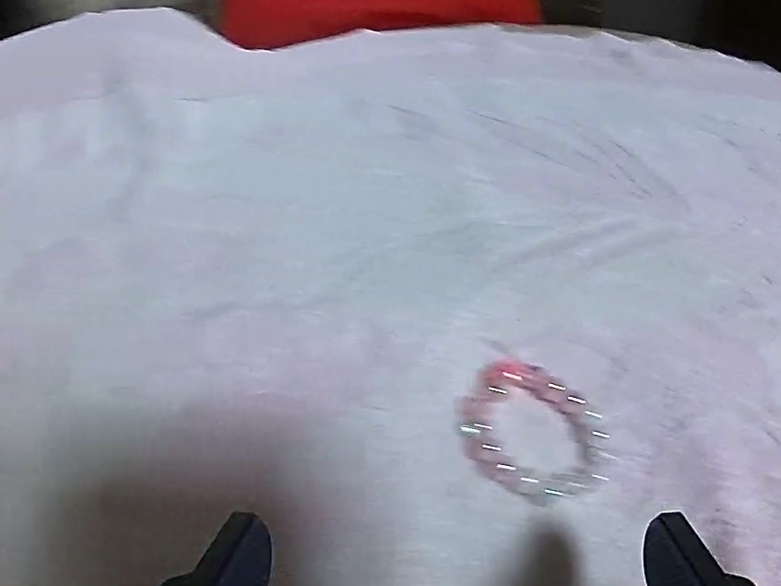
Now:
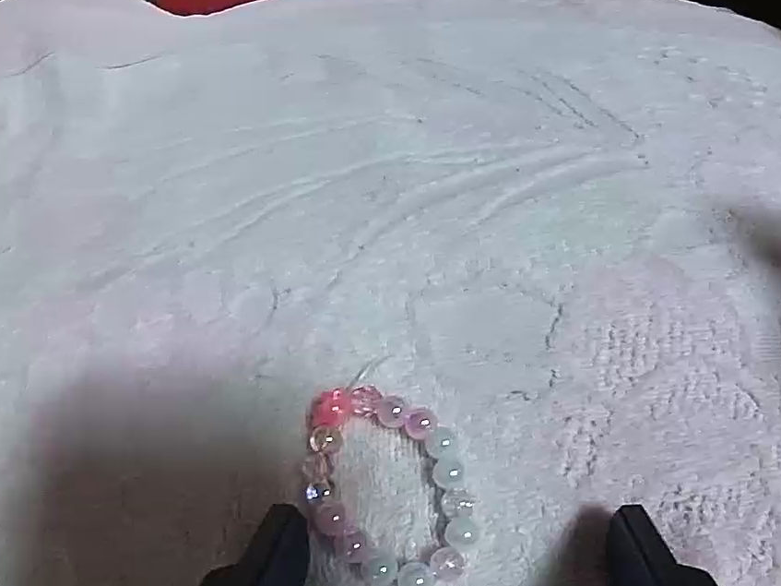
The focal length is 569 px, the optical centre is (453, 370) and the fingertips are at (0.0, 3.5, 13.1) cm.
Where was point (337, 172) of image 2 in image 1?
[423, 227]
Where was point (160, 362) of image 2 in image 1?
[278, 388]
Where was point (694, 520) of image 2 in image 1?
[731, 534]
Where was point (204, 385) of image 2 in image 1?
[320, 411]
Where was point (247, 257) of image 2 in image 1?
[350, 301]
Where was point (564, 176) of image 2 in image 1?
[623, 242]
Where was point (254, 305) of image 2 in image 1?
[362, 345]
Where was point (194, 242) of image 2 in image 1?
[298, 282]
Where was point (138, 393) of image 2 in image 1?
[255, 414]
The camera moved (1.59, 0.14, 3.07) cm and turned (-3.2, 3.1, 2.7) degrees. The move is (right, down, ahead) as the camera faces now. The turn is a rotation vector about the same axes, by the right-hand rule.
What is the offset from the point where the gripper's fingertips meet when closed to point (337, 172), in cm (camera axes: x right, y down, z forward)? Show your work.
Same point in image 1: (423, 227)
Lens distortion: too large to triangulate
Depth ≈ 20.4 cm
Right of the camera ≈ -4.4 cm
Down from the camera ≈ -7.5 cm
Offset = (right, down, depth) - fingertips = (-4.4, -7.5, 20.4) - (0.0, 3.5, 13.1) = (-4.4, -11.0, 7.3) cm
Is that point where the fingertips would close? no
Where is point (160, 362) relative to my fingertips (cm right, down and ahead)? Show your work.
Same point in image 1: (278, 388)
Lens distortion: too large to triangulate
Depth ≈ 14.8 cm
Right of the camera ≈ -8.4 cm
Down from the camera ≈ -0.2 cm
Offset = (right, down, depth) - fingertips = (-8.4, -0.2, 14.8) - (0.0, 3.5, 13.1) = (-8.4, -3.7, 1.7) cm
Is that point where the fingertips would close? no
